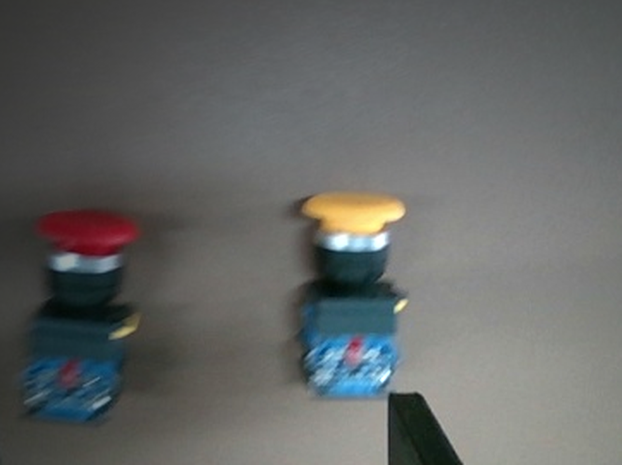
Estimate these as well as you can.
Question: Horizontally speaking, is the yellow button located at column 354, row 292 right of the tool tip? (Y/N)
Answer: Y.

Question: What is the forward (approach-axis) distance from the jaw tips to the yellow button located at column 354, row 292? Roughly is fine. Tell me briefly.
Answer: Approx. 10 cm.

